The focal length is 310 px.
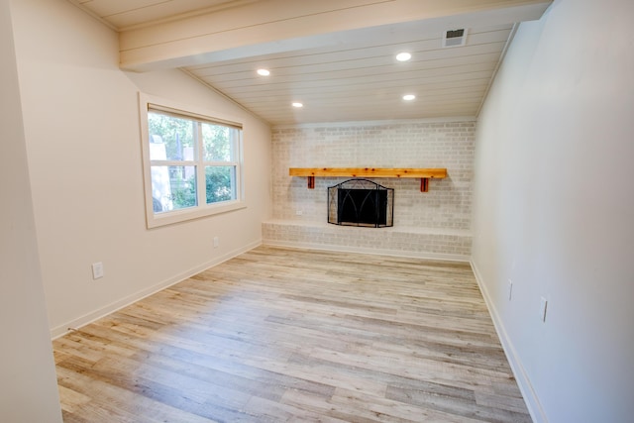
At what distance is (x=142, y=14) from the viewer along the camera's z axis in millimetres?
2447

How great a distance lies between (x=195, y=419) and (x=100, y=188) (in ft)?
6.75

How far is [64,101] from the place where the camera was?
2385 millimetres

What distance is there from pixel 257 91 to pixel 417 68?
78.4 inches

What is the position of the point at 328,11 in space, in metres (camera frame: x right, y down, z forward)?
(0.07, -1.30, 2.03)

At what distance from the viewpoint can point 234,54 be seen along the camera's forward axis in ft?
7.96

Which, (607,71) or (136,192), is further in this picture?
(136,192)

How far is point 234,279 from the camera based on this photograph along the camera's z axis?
3674mm

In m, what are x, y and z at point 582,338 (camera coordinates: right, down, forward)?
(1.02, 0.49, 1.20)

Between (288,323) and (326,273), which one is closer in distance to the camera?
(288,323)

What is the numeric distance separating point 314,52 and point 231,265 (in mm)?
2798

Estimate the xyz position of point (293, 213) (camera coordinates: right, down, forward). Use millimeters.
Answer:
(-425, 36, 5707)

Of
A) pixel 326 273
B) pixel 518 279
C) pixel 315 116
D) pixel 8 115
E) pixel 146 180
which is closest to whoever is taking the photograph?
pixel 8 115

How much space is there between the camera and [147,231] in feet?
10.4

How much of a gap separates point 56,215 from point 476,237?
431 centimetres

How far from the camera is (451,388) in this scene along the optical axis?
1.85 metres

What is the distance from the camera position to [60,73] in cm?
235

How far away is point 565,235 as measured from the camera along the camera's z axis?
4.60 feet

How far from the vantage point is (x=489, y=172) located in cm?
325

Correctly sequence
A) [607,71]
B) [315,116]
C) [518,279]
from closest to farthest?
[607,71] < [518,279] < [315,116]

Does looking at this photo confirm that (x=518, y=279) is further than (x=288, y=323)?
No

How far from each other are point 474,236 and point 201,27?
392 centimetres

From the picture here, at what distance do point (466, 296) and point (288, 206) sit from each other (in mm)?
3383
